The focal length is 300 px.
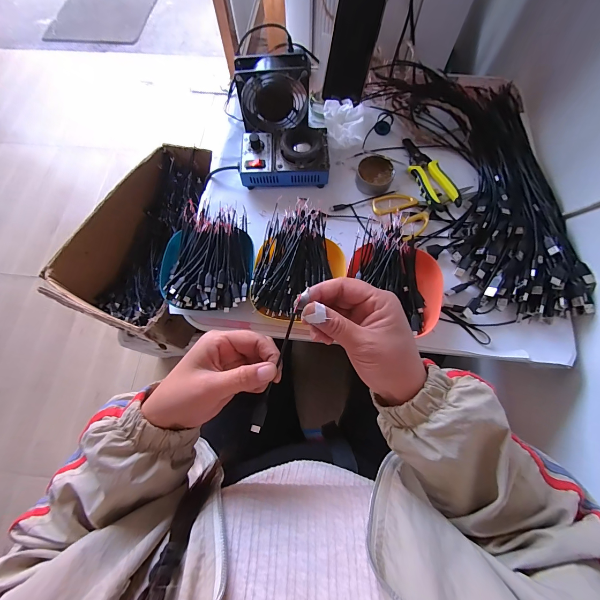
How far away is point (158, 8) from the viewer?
150.7 centimetres

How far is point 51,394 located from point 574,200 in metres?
1.319

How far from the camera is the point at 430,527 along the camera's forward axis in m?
0.241

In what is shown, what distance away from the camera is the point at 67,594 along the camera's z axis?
20.8cm

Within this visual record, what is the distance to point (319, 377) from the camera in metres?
0.883

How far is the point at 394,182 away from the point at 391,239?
0.157m

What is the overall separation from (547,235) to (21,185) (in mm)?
1621

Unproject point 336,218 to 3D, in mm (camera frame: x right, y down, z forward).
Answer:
(62, -139, 512)

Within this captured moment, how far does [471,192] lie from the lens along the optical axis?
51.3cm

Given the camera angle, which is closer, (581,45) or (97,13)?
(581,45)

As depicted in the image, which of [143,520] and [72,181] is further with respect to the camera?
[72,181]

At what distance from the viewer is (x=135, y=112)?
1.293m

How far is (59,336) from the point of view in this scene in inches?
37.76

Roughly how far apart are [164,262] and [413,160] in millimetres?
459

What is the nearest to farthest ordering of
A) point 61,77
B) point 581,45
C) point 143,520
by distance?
point 143,520 → point 581,45 → point 61,77

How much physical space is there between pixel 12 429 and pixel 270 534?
1047 mm

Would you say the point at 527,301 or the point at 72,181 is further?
the point at 72,181

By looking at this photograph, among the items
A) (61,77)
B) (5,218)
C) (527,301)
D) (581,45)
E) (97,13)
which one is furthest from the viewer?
(97,13)

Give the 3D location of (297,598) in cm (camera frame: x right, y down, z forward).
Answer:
(-0.2, 19.7, 19.9)

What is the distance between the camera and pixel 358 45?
522 mm

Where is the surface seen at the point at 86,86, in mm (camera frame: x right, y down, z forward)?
(-916, -916, 1292)

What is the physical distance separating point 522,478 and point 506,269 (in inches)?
11.34

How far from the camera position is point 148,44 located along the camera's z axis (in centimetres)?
144.1
